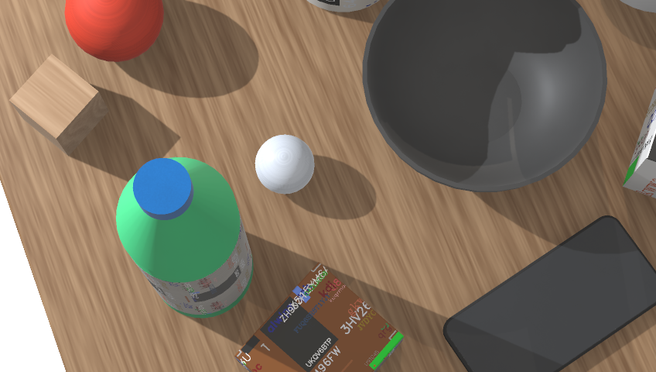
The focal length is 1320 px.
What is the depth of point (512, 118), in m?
0.913
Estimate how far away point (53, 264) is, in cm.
89.3
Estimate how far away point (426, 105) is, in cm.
91.5
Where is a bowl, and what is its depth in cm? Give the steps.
Position in the image: (484, 87)
Opposite edges: (365, 96), (605, 96)
Apparent size = 605 - 365 = 240 px
Real size: about 15.5 cm
Depth = focal length * real size / apparent size = 1320 * 15.5 / 240 = 85.2 cm
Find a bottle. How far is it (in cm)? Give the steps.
Position in the image: (186, 235)
Opposite edges: (141, 271), (235, 200)
Apparent size = sqrt((235 - 141)^2 + (271 - 200)^2) = 118 px
Real size: about 6.6 cm
Depth = focal length * real size / apparent size = 1320 * 6.6 / 118 = 73.8 cm
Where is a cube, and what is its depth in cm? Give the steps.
Position in the image: (59, 105)
Opposite edges: (30, 77), (90, 131)
Apparent size = sqrt((90 - 30)^2 + (131 - 77)^2) = 81 px
Real size: about 5.6 cm
Depth = focal length * real size / apparent size = 1320 * 5.6 / 81 = 91.3 cm
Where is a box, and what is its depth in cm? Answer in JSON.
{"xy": [320, 332], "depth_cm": 85.3}
